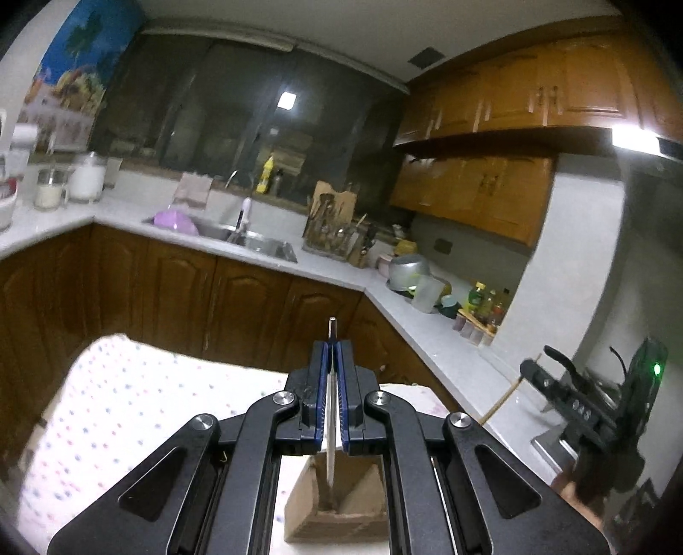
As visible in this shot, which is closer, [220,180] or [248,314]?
[248,314]

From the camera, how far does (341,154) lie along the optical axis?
1729 millimetres

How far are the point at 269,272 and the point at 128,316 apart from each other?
79.8cm

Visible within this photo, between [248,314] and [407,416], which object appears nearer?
[407,416]

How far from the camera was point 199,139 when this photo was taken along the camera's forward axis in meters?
1.472

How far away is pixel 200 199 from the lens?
1.438 meters

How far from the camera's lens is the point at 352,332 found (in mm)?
1302

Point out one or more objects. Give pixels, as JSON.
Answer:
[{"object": "metal chopstick", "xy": [330, 427]}, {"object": "wooden holder", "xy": [337, 517]}]

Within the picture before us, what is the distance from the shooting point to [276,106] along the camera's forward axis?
1.526 metres

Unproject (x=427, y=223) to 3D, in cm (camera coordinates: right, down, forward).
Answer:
(72.6, -42.5, 181.7)

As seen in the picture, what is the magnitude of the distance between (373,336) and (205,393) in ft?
2.696

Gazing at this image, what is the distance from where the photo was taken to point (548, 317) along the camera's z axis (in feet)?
2.130

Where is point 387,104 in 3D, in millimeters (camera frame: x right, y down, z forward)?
(452, -1347, 1660)

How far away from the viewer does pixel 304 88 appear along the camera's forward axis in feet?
4.980

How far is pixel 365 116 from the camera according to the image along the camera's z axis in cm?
166.9

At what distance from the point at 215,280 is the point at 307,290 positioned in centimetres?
43.2

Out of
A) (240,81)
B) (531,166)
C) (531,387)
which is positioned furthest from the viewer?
(240,81)

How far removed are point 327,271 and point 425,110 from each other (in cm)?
122.0
